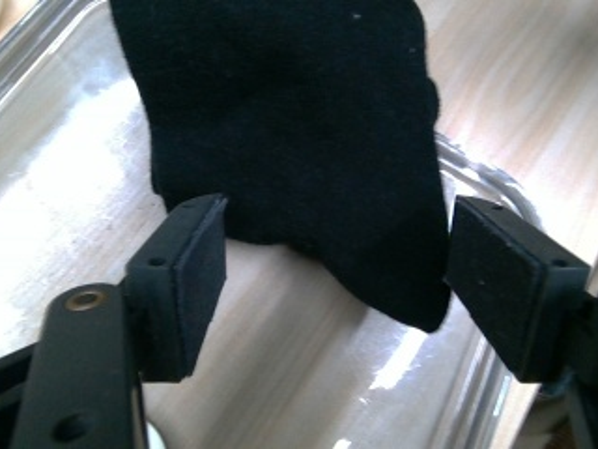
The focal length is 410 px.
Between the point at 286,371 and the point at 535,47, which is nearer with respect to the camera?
the point at 286,371

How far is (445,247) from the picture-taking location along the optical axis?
0.099m

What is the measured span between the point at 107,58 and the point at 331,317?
12.2 centimetres

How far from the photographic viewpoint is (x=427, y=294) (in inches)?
4.02

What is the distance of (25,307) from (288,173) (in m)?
0.090

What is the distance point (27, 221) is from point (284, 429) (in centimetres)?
10.5

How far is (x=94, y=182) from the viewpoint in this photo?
13.7 cm

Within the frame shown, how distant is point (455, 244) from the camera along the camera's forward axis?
96 mm

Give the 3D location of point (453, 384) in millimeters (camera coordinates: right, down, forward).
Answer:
(54, 56, 139)

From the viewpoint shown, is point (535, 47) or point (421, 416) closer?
point (421, 416)

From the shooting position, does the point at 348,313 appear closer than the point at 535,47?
Yes

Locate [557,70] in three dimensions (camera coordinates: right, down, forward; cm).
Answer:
(11.7, -7.0, 17.9)

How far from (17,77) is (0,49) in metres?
0.012

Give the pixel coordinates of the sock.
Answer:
(288, 122)

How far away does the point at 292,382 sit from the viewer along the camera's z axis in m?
0.131

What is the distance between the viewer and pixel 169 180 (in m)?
0.124

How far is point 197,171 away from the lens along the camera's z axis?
4.75 inches

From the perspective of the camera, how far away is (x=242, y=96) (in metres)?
0.121
